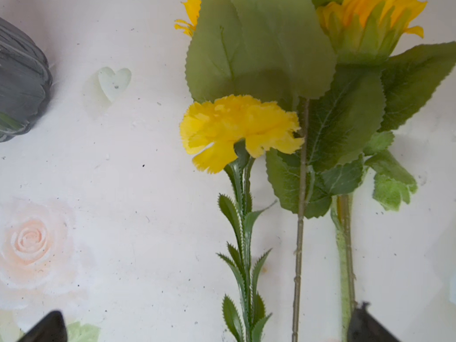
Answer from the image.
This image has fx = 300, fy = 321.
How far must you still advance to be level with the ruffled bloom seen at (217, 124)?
10.1 centimeters
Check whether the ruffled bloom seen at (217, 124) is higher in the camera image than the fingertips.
Yes
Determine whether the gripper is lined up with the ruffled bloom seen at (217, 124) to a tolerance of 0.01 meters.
No
